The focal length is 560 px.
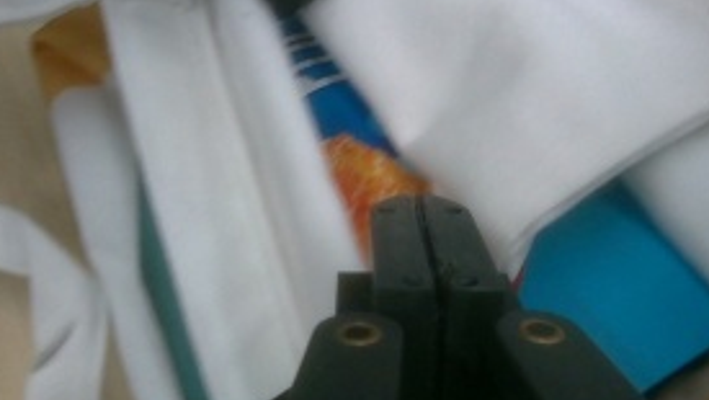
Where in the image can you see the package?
(620, 280)

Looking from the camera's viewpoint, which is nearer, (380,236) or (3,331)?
(380,236)

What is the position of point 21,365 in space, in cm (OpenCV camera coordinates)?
(-13.2, 6.6, 22.3)

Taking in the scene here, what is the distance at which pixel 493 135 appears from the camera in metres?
0.148

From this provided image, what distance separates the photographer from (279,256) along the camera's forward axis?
0.158m

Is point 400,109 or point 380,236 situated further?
point 400,109

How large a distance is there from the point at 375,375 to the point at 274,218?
10.4cm

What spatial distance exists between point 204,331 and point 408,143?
2.93 inches

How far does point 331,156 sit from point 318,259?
35mm

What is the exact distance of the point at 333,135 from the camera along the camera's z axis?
0.170 m

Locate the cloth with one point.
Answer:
[594, 60]

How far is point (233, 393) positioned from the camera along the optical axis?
136 mm

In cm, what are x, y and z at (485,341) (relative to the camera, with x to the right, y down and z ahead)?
(1.7, 1.8, 7.2)

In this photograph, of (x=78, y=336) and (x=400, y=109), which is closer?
(x=400, y=109)

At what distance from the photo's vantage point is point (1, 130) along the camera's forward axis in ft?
0.932

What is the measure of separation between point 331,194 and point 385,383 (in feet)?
0.320

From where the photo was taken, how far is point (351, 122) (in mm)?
170

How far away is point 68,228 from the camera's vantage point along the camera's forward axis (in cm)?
25.4

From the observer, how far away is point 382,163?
0.160 meters
